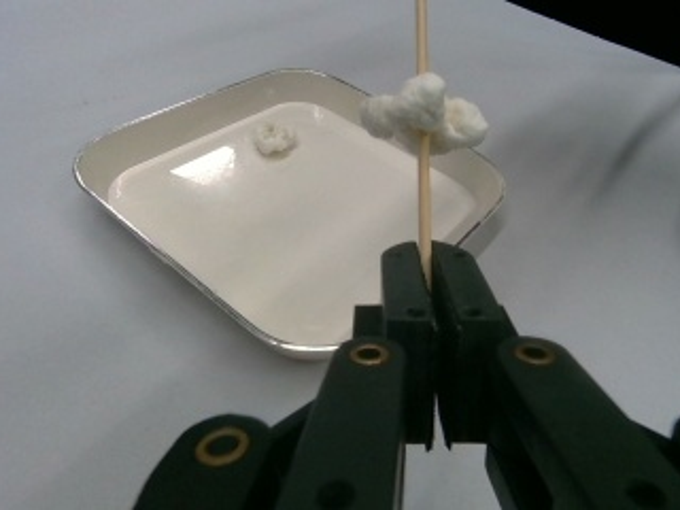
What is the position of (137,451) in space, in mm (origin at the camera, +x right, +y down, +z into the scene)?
(-59, 57, 138)

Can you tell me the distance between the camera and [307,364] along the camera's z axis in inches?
6.39

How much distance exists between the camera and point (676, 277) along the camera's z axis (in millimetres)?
213

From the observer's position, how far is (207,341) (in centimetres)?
16.5

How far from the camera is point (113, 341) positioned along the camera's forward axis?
0.530ft

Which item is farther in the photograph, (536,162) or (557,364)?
(536,162)

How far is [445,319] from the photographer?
0.084m

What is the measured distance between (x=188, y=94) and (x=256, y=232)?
12.3cm

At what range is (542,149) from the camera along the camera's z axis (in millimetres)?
280

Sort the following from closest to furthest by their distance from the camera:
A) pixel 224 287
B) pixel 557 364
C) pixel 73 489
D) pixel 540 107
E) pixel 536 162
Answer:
pixel 557 364 < pixel 73 489 < pixel 224 287 < pixel 536 162 < pixel 540 107

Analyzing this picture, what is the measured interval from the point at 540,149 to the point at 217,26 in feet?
0.804

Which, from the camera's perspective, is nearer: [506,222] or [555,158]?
[506,222]

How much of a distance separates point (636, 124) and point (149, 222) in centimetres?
32.7

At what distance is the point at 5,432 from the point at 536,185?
0.253 metres

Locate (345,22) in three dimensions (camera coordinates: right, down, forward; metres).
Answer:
(0.005, -0.192, 0.379)

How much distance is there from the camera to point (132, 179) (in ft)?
0.709

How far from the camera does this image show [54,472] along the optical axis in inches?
5.22

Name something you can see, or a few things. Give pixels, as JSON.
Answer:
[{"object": "thin wooden skewer", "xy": [423, 200]}]
